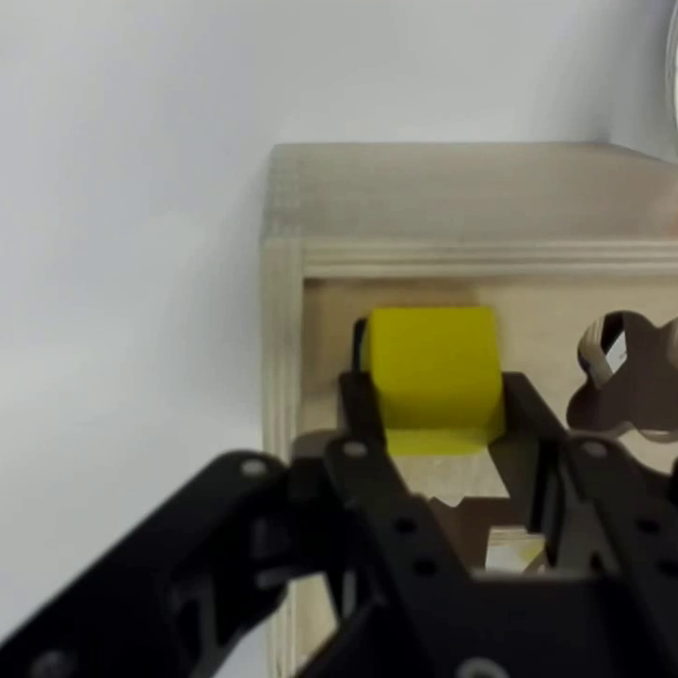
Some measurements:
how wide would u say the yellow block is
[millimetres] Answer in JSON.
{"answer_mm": 30}
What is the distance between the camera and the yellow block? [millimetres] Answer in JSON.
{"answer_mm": 160}
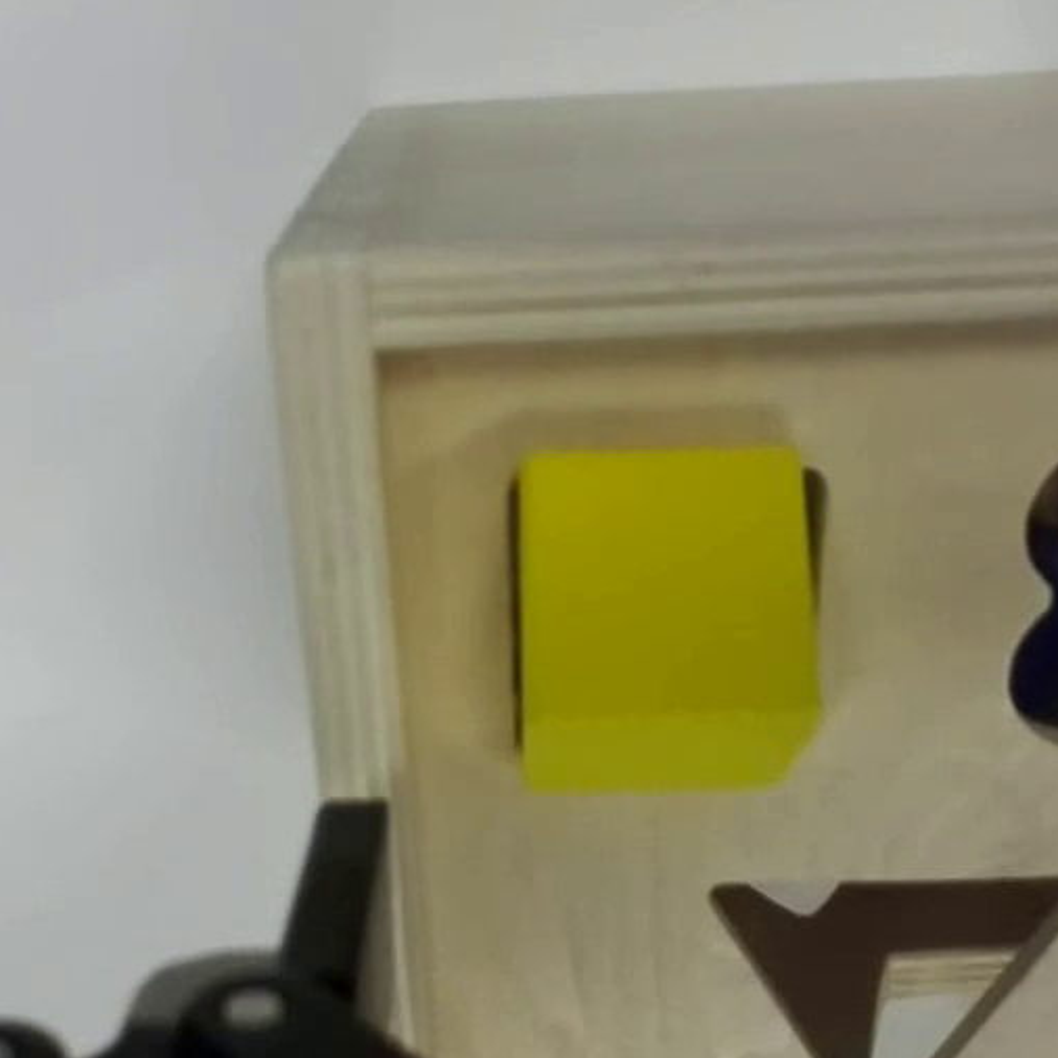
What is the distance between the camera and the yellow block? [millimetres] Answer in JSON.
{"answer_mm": 159}
